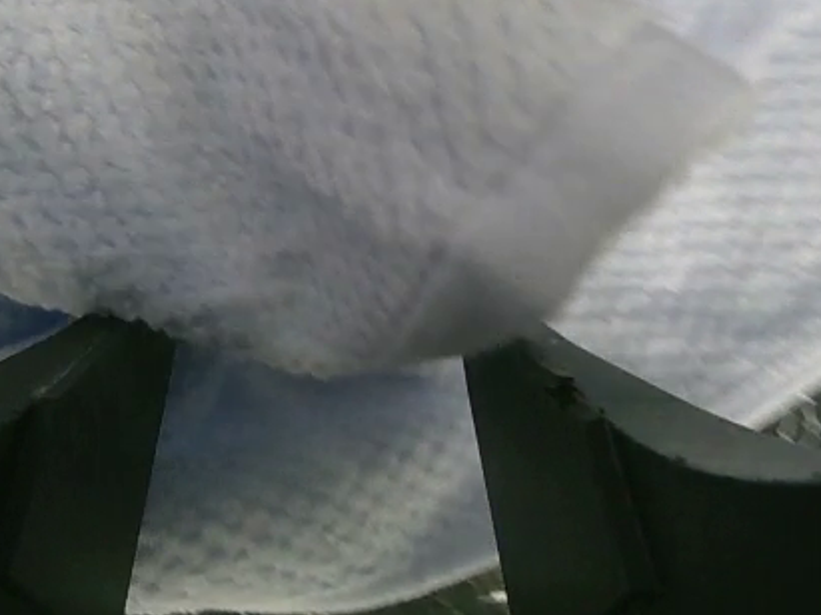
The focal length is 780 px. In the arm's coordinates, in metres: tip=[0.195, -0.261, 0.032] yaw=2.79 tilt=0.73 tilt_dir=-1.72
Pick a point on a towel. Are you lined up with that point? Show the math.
Towel: pixel (308, 494)
Spot straight below the gripper: (316, 307)
Gap right in the picture ≈ 0.003 m
Gap up in the picture ≈ -0.028 m
Picture right, in the arm's axes = (cos(yaw), sin(yaw)) = (cos(2.79), sin(2.79)) = (-0.939, 0.344)
Picture up, in the arm's axes = (-sin(yaw), cos(yaw)) = (-0.344, -0.939)
Move = gap right × picture right + gap up × picture up = 0.003 × (-0.939, 0.344) + (-0.028) × (-0.344, -0.939) = (0.007, 0.027) m
Target = tip + move = (0.195, -0.261) + (0.007, 0.027) = (0.202, -0.234) m
Length of the move = √(0.007² + 0.027²) = 0.028 m
Lined up (within 0.02 m)? 0.028 ≥ 0.02, so no
